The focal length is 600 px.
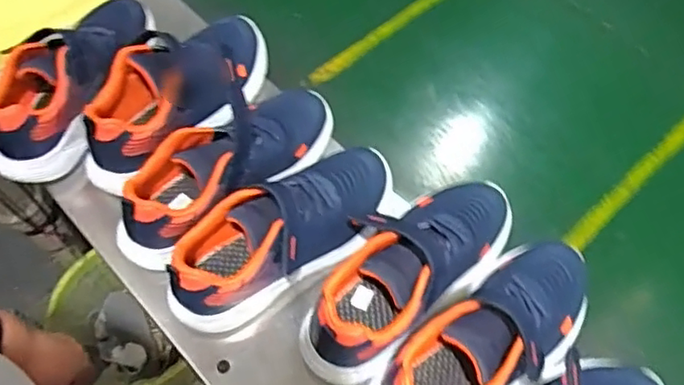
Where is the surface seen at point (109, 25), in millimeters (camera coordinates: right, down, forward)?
(-267, -192, 690)

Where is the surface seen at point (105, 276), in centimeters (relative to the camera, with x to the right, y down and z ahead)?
(-44.4, 15.8, 112.5)

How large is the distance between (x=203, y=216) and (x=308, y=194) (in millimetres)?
100

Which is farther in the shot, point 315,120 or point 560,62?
point 560,62

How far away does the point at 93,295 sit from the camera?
1137mm

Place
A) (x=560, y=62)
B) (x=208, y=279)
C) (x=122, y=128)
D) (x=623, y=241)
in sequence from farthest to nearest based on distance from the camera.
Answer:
(x=560, y=62) → (x=623, y=241) → (x=122, y=128) → (x=208, y=279)

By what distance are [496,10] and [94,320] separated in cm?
90.4

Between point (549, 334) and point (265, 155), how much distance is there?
30.9 cm

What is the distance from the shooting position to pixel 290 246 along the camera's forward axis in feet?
1.716

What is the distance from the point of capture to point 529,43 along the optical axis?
773 mm

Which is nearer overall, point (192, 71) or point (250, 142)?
point (250, 142)

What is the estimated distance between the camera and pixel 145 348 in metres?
1.122

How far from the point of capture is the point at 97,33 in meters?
0.662

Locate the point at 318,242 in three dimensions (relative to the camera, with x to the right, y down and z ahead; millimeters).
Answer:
(-22, 47, 564)

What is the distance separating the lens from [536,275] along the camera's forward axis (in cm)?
53.6

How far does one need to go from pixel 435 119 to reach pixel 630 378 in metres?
0.347

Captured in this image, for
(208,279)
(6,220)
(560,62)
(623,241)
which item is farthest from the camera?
(6,220)

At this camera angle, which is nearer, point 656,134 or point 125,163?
point 125,163

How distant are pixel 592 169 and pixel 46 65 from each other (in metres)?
0.605

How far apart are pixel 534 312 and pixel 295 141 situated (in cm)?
28.4

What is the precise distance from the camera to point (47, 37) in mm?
617

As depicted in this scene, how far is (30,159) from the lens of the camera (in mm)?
607

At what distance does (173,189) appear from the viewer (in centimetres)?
62.0
